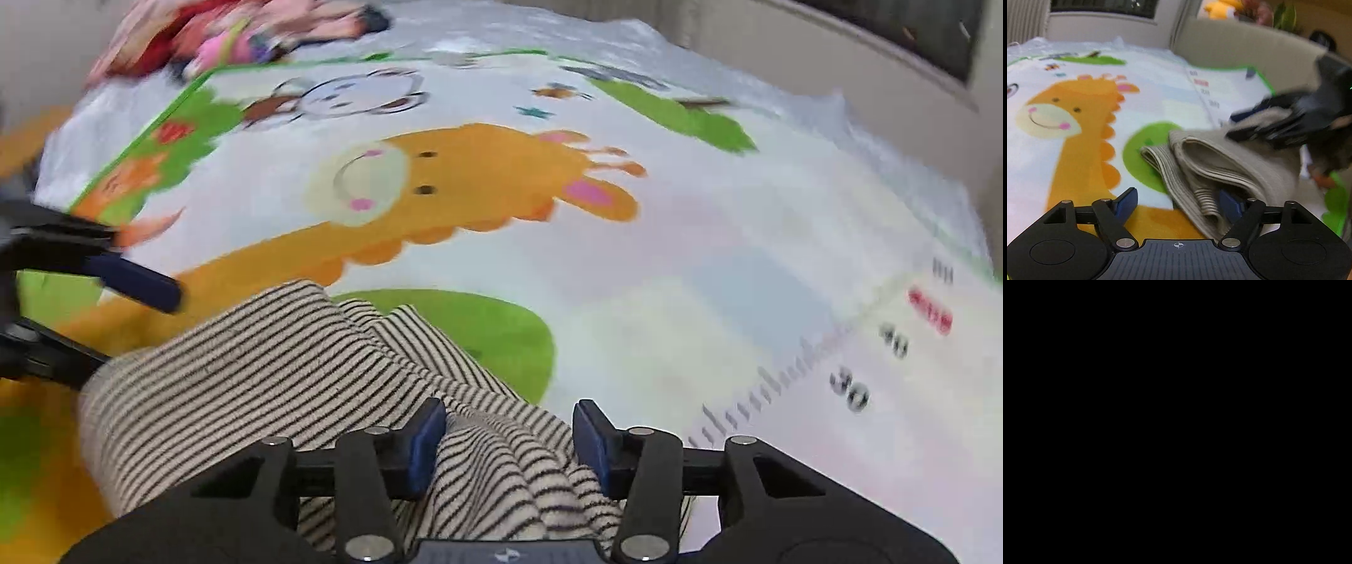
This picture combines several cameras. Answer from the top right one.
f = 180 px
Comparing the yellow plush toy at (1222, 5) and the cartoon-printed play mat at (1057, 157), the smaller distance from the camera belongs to the cartoon-printed play mat.
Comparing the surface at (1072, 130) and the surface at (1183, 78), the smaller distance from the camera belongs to the surface at (1072, 130).
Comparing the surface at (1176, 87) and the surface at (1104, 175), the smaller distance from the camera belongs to the surface at (1104, 175).
